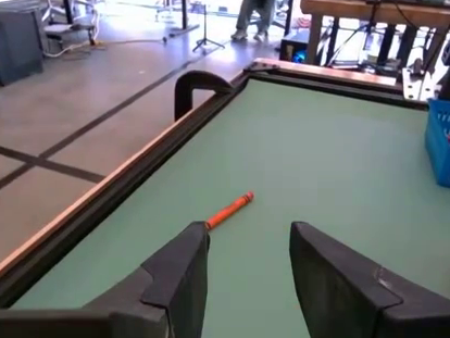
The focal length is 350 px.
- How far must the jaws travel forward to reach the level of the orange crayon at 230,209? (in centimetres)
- 24.1 cm
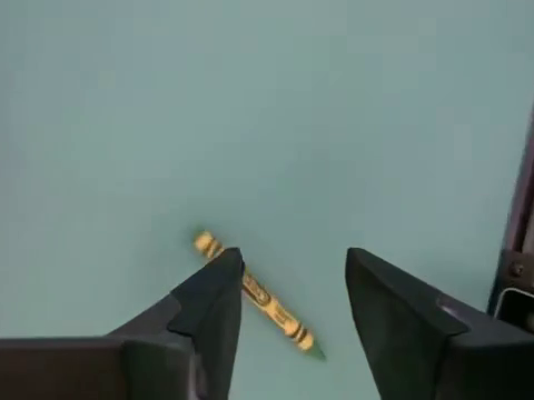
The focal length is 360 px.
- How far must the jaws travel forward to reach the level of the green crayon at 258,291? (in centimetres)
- 6.5 cm
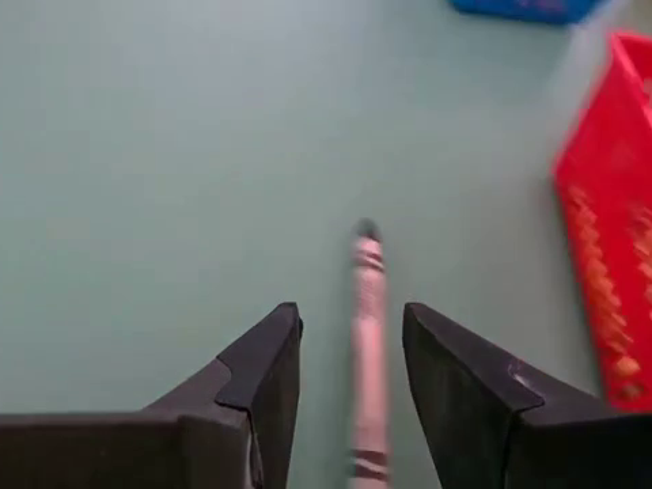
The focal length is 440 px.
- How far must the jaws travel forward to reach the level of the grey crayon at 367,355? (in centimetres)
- 3.6 cm
